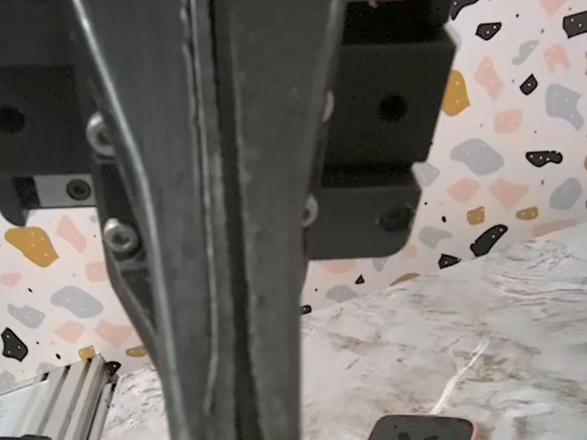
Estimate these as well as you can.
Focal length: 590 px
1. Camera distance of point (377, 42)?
Approximately 5.0 inches.
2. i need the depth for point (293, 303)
Approximately 2.7 inches.
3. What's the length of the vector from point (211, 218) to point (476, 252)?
Approximately 28.0 inches.
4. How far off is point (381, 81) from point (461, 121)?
Approximately 23.9 inches.
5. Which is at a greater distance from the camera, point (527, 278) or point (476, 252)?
Point (476, 252).
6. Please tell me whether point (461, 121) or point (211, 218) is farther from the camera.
Point (461, 121).
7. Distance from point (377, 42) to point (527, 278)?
Approximately 20.2 inches.
